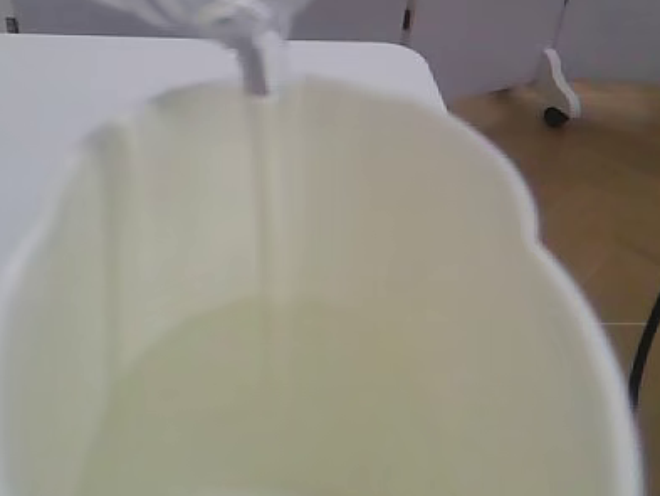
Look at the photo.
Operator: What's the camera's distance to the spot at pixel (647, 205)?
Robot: 1.73 metres
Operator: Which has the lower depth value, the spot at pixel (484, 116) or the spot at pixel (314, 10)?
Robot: The spot at pixel (314, 10)
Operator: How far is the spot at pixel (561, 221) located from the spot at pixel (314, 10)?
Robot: 0.65 metres
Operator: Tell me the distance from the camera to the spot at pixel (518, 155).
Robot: 1.85 metres
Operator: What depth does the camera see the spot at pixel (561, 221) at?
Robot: 1.66 metres
